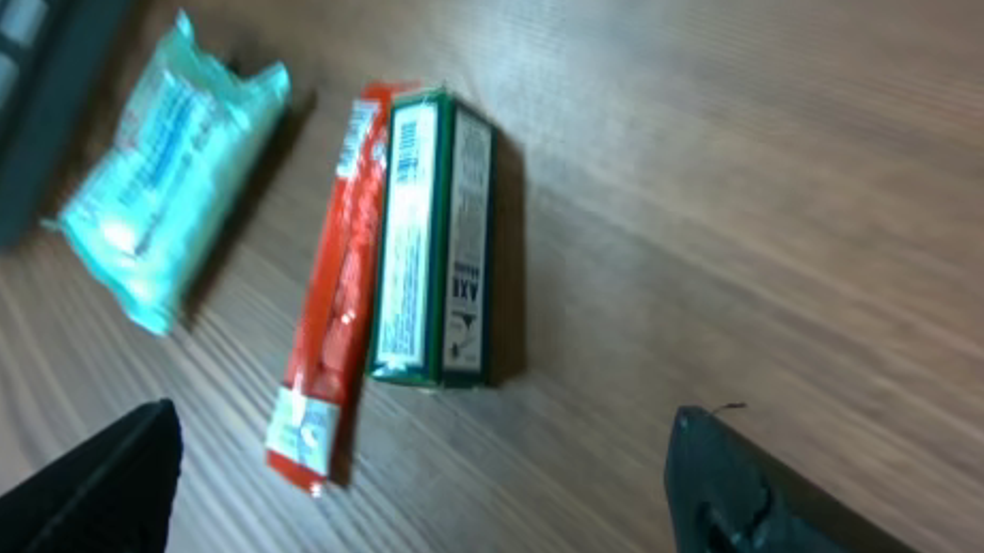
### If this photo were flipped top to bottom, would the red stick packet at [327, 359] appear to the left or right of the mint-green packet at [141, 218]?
Right

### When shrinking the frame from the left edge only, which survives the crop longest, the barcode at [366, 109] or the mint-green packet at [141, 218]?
The barcode

